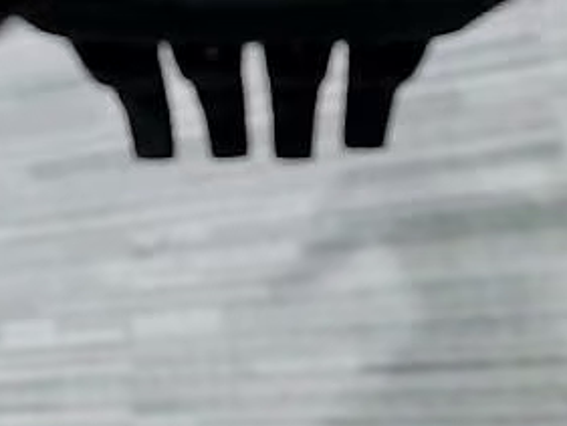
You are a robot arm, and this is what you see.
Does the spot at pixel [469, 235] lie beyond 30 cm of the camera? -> Yes.
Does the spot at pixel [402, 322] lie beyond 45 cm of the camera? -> Yes.
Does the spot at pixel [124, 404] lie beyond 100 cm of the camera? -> No.
